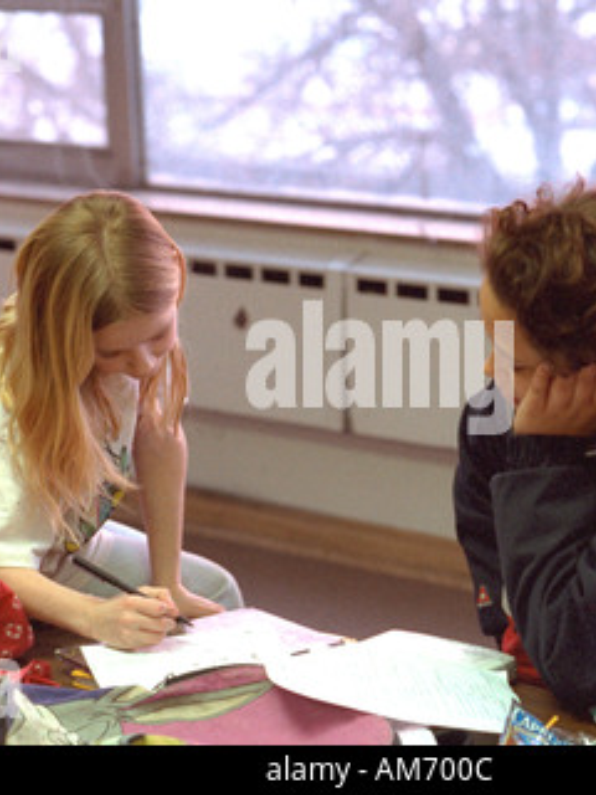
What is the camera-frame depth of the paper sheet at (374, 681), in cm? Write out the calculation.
Edge pixels: (268, 661), (509, 708)
Physical size parallel to the image plane: about 22.5 cm
Apparent size = sqrt((509 - 268)^2 + (708 - 661)^2) = 246 px
Focal length: about 3020 px
Depth = focal length * physical size / apparent size = 3020 * 22.5 / 246 = 276.2 cm
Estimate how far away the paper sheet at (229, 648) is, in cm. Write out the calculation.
Edge pixels: (99, 687), (335, 635)
Physical size parallel to the image plane: about 22.9 cm
Apparent size = sqrt((335 - 99)^2 + (687 - 635)^2) = 242 px
Depth = focal length * physical size / apparent size = 3020 * 22.9 / 242 = 285.8 cm
